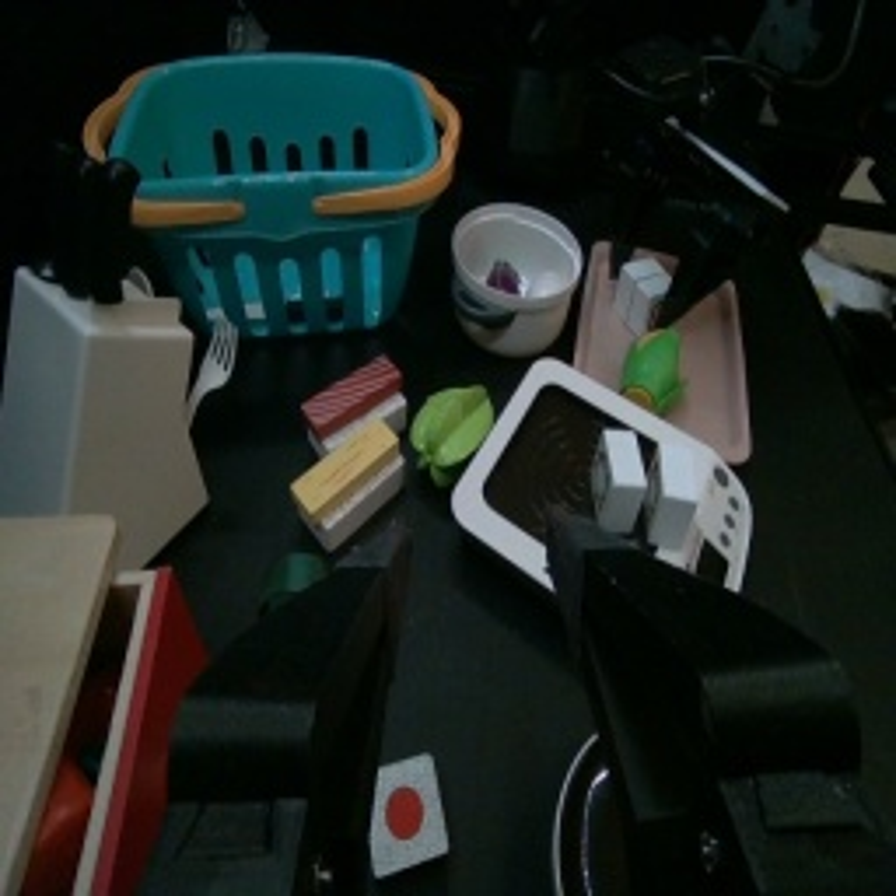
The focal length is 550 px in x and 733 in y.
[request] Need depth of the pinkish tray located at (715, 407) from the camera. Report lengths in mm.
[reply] It's 456 millimeters away.
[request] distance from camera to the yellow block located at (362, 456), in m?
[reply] It's roughly 0.368 meters from the lens.
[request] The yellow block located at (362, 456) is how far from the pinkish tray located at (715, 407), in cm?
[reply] Close to 29.5 centimeters.
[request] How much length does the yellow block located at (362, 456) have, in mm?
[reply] Around 73 millimeters long.
